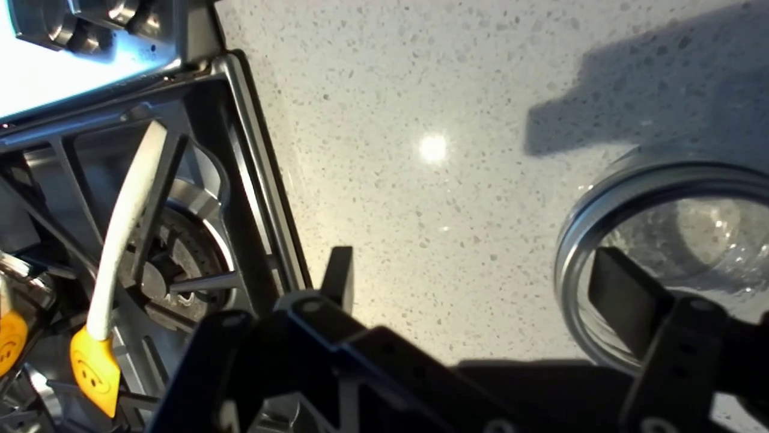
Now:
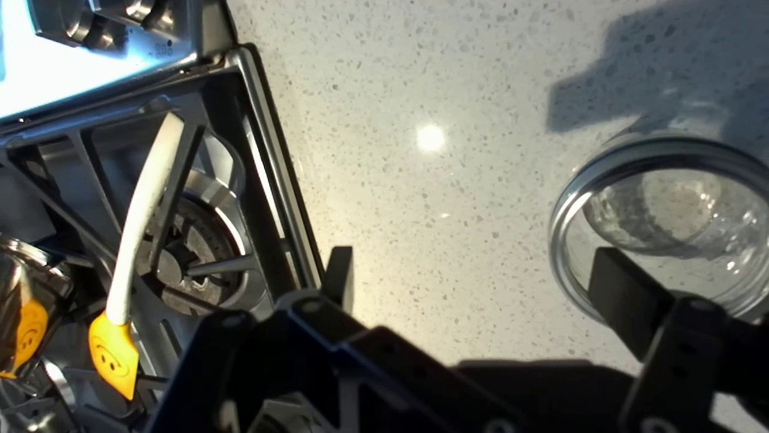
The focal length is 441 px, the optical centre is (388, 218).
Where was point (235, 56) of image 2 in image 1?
[222, 63]
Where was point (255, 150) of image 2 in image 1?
[241, 162]
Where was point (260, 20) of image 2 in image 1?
[249, 25]
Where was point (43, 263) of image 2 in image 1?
[23, 274]
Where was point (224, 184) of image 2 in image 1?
[213, 195]
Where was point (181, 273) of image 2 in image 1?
[165, 288]
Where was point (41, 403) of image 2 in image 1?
[24, 416]
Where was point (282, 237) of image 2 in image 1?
[269, 253]
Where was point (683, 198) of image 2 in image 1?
[697, 223]
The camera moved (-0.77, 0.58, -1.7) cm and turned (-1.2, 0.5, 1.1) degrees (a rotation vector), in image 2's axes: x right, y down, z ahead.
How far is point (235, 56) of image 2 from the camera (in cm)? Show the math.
Same point in image 1: (222, 63)
Lens distortion: small
With the camera's turn undone = (222, 63) rotated by (1.2, -0.5, -1.1) degrees = (213, 55)
Parallax in x = 213 − 235 = -22 px
Pixels from centre = 213 − 388 = -175 px
Depth = (focal length × move right − pixels from centre × move ahead) / parallax = (441 × (-0.77) − (-175) × (-1.7)) / (-22) = (-339.57 − 297.5) / (-22) = -637.07 / (-22) = 29.0 cm
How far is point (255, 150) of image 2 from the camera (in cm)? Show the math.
Same point in image 1: (241, 162)
Lens distortion: small
With the camera's turn undone = (241, 162) rotated by (1.2, -0.5, -1.1) degrees = (235, 155)
Parallax in x = 235 − 255 = -20 px
Pixels from centre = 235 − 388 = -153 px
Depth = (focal length × move right − pixels from centre × move ahead) / parallax = (441 × (-0.77) − (-153) × (-1.7)) / (-20) = (-339.57 − 260.1) / (-20) = -599.67 / (-20) = 30.0 cm
